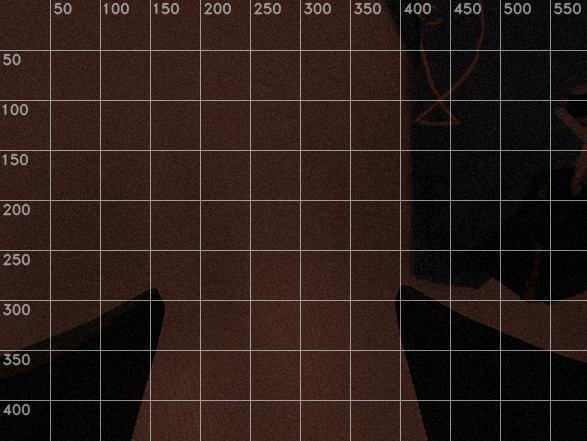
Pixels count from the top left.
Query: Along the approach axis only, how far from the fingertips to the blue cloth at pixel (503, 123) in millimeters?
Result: 312
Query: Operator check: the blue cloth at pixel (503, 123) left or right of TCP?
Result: right
